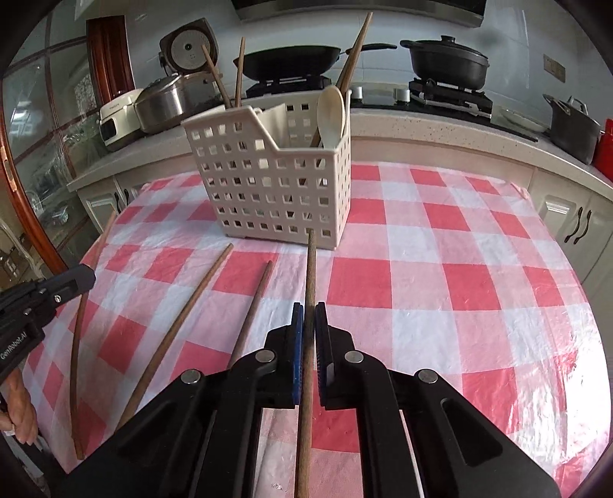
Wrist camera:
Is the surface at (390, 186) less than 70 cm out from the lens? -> yes
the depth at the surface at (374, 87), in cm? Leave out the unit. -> 71.4
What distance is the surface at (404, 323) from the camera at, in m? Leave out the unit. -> 0.174
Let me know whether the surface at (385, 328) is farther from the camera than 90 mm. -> yes
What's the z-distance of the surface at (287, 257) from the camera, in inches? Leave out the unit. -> 9.6
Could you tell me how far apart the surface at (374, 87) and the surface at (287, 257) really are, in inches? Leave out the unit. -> 32.9
